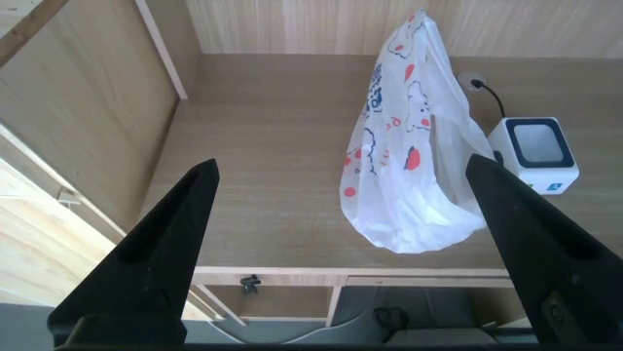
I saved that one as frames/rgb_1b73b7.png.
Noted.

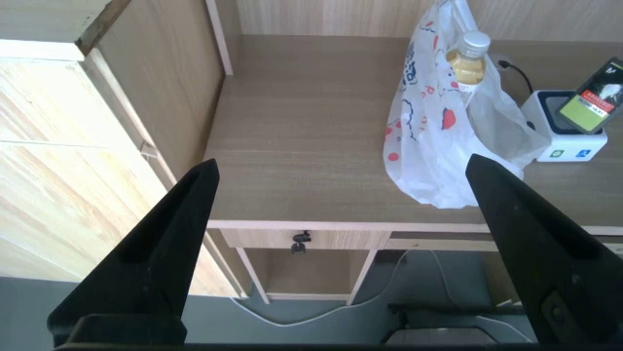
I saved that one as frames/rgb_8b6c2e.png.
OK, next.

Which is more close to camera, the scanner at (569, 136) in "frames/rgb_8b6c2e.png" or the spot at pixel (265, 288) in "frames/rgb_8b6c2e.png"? The scanner at (569, 136) in "frames/rgb_8b6c2e.png"
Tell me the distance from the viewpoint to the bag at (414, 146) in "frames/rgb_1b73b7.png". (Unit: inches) Approximately 15.3 inches
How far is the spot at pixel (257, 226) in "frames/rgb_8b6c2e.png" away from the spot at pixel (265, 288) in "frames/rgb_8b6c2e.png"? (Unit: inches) Approximately 21.3 inches
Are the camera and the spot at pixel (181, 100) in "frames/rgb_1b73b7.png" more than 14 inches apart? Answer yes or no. Yes
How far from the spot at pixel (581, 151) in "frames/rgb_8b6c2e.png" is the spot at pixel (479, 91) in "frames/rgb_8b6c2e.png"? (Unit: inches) Approximately 7.4 inches
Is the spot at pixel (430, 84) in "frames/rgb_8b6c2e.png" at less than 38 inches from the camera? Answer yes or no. Yes
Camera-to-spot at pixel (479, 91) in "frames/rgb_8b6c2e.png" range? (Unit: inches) Approximately 23.1 inches
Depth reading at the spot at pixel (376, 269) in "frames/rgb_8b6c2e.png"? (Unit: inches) Approximately 46.3 inches
